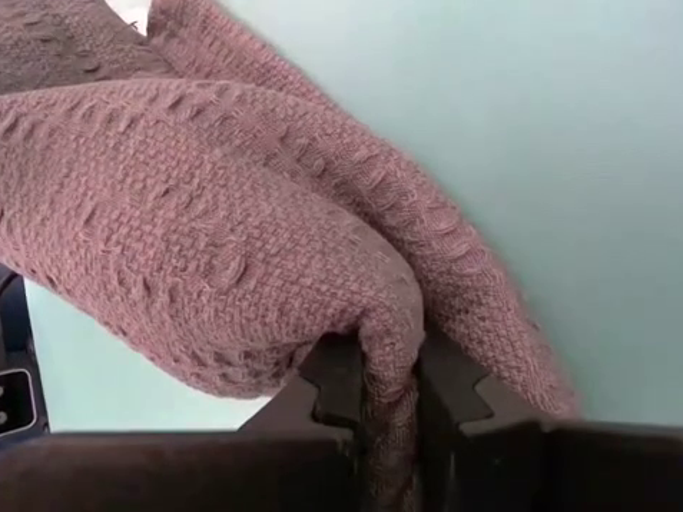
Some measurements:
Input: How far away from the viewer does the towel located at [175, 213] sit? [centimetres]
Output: 11.0cm
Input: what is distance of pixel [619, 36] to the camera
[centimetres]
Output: 10.7cm
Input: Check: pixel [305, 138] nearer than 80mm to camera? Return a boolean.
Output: False
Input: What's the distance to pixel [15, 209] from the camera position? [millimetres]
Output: 125mm
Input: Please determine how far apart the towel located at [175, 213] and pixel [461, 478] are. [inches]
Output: 3.3in
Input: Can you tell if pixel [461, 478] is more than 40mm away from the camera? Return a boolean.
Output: True
